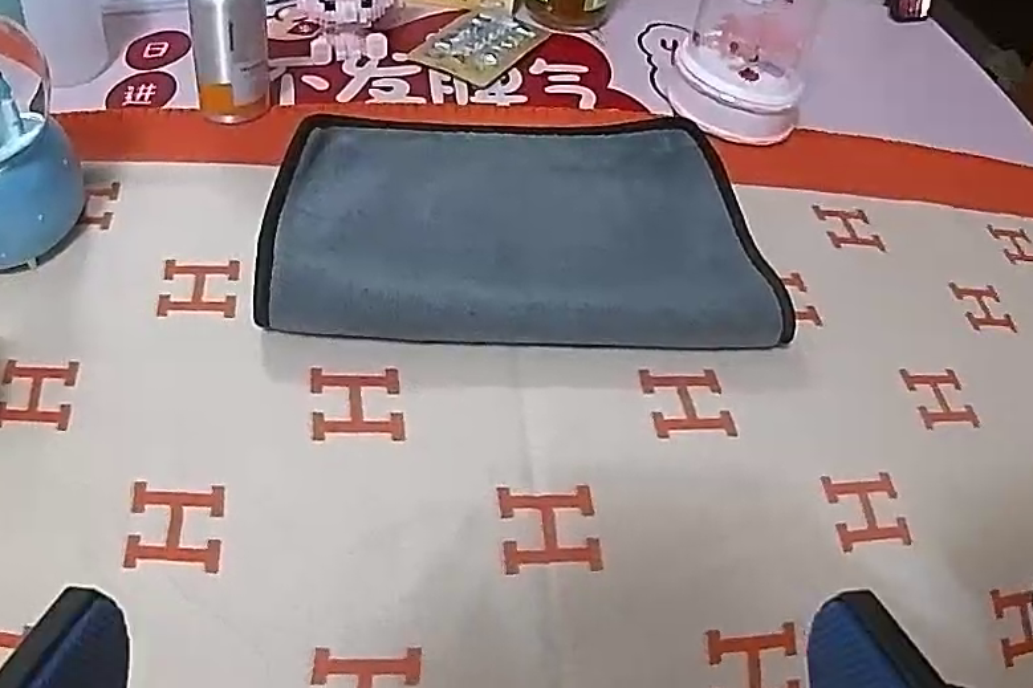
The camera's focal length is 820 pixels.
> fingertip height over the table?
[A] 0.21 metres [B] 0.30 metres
[A] 0.21 metres
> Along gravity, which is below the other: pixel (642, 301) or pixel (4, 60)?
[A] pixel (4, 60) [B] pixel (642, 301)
[B] pixel (642, 301)
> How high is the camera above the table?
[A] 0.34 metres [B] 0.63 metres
[A] 0.34 metres
